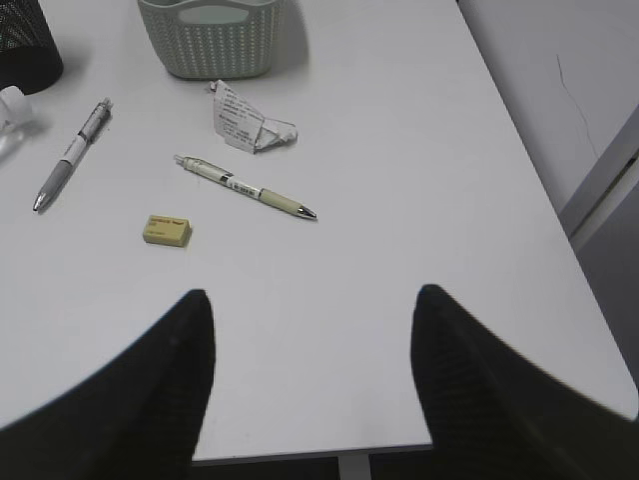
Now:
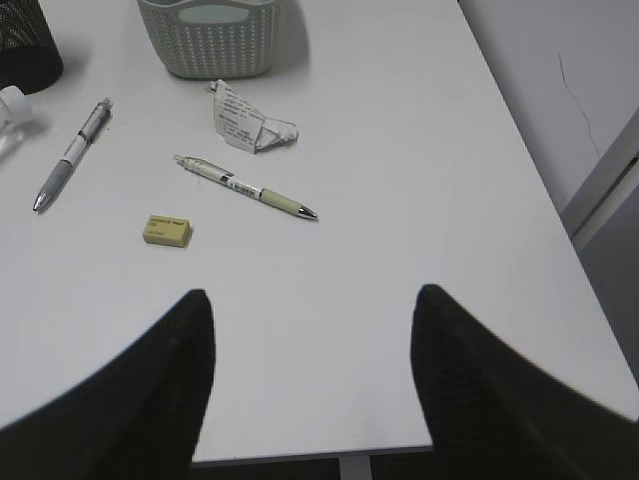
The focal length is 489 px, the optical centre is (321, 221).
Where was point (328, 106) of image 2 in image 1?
[328, 106]
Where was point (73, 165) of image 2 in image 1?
[73, 165]
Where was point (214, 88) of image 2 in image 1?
[213, 88]
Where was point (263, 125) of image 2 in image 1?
[262, 125]
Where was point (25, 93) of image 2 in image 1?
[25, 93]
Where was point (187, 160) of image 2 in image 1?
[186, 160]
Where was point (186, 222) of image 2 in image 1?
[185, 222]
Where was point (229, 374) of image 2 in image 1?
[228, 373]
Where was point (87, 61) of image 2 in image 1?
[87, 61]
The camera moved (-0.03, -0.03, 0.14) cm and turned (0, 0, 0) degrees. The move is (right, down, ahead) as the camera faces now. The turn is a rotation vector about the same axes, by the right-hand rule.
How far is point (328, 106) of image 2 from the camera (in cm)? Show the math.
In image 1: (328, 106)
Lens distortion: small
Corrected for the turn = (328, 106) rotated by (0, 0, 0) degrees = (328, 106)
Parallax in x = 328 - 328 = 0 px, too small to triangulate
Estimated depth ≈ 51.9 cm
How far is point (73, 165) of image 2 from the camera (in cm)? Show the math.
In image 1: (73, 165)
Lens distortion: small
Corrected for the turn = (73, 165) rotated by (0, 0, 0) degrees = (73, 165)
Parallax in x = 73 - 73 = 0 px, too small to triangulate
Estimated depth ≈ 44.3 cm
